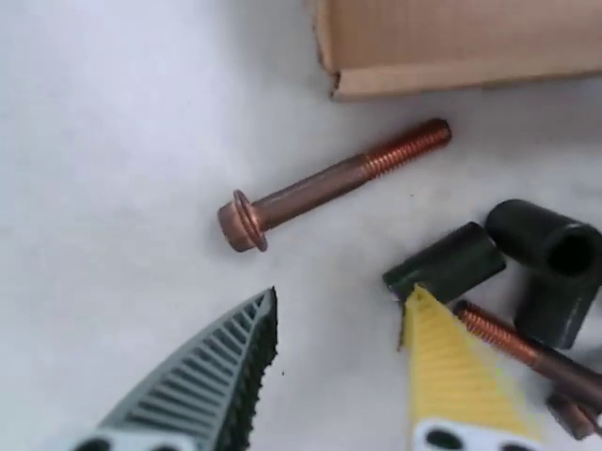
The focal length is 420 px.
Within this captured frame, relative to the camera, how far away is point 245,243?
0.134 m

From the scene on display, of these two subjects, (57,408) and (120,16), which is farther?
(57,408)

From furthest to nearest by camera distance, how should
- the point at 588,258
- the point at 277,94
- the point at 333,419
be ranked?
the point at 333,419 → the point at 277,94 → the point at 588,258

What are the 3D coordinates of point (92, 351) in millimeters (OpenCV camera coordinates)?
(-73, 43, 148)

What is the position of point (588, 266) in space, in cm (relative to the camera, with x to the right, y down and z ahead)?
(7.6, 1.0, 11.3)

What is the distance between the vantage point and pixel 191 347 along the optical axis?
0.100 meters

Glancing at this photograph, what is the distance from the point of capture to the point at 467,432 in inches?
2.99

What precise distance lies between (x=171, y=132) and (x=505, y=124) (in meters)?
0.107

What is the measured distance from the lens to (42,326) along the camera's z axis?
0.146 m

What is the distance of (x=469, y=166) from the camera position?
5.51 inches

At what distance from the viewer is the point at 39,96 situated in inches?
5.21

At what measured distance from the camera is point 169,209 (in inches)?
5.50

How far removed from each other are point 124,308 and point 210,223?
0.138 ft

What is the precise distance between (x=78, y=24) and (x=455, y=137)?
12.2cm

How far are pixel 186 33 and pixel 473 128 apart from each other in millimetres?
95

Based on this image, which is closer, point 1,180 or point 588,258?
point 588,258

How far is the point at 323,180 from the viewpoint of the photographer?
0.435ft

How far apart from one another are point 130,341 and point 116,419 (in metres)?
0.070

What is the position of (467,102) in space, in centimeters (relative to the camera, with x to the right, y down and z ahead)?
(5.3, -4.0, 13.6)

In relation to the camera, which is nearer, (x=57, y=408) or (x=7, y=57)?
(x=7, y=57)

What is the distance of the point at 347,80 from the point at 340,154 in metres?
0.039

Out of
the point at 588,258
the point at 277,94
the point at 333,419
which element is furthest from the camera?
the point at 333,419

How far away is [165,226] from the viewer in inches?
5.54
